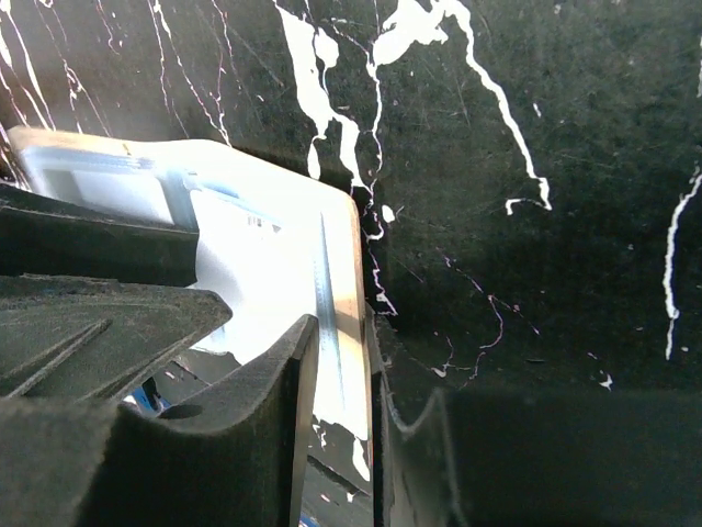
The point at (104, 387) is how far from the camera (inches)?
5.9
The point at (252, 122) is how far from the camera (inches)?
5.7
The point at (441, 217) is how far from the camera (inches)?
4.5
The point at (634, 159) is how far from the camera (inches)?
3.2
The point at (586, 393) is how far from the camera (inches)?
1.3
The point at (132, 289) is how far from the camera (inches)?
5.7
